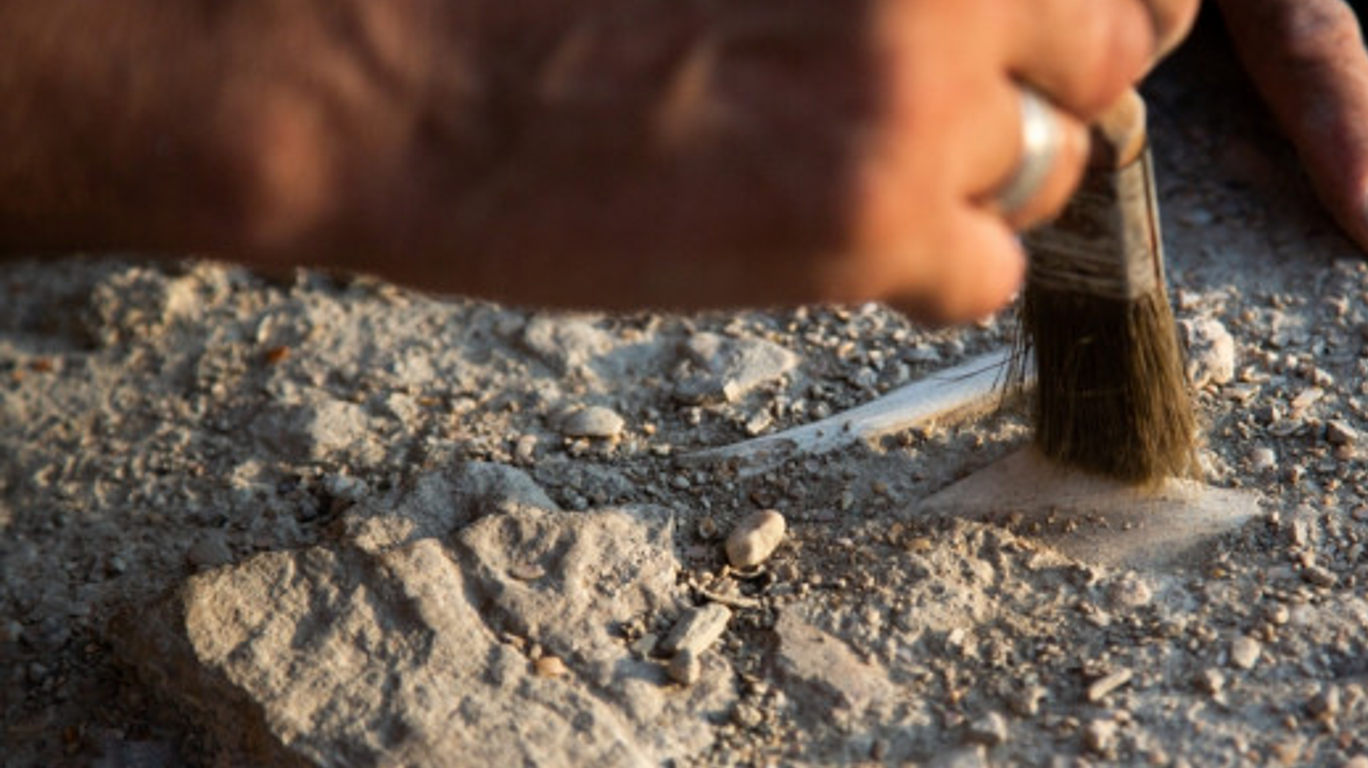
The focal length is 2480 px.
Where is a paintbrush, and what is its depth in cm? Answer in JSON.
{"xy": [1107, 323], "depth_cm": 45.3}
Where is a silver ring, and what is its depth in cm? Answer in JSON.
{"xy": [1031, 154], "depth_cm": 38.1}
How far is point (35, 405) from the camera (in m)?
0.520
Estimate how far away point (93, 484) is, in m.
0.496
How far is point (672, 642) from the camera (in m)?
0.442
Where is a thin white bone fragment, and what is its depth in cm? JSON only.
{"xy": [878, 415], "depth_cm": 49.1}
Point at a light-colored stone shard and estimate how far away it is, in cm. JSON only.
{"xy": [413, 698], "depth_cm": 42.6}
